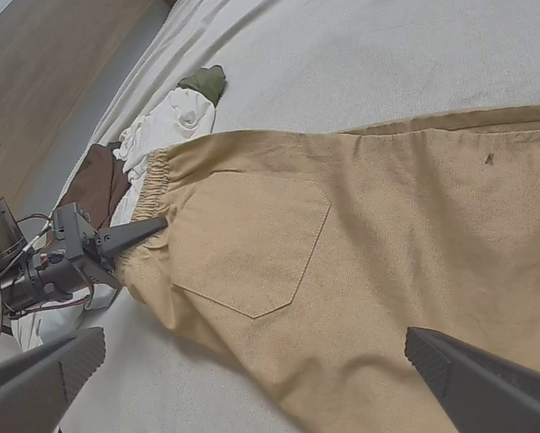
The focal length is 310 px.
Prompt: How much distance separates the camera from the point at [251, 118], in m? A rough figure will do. Format: JSON
Response: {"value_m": 0.40}

Prompt: depth check: the point at [522, 165] beyond the point at [371, 57]? Format: JSON
Response: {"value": false}

Prompt: Tell me the distance from the camera to the point at [5, 115]. I need it in m. A rough figure will do. Format: JSON
Response: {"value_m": 0.71}

Prompt: From the camera, how far is the point at [39, 224], in m? A rough figure will do. Format: JSON
Response: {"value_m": 0.78}

Prompt: Can you tell how far the point at [45, 88] is from the camera, in m? A rough figure will do. Format: JSON
Response: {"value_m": 0.78}

Prompt: Estimate depth: the point at [412, 421]. I need it in m. A rough figure will do. Format: JSON
Response: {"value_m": 0.15}

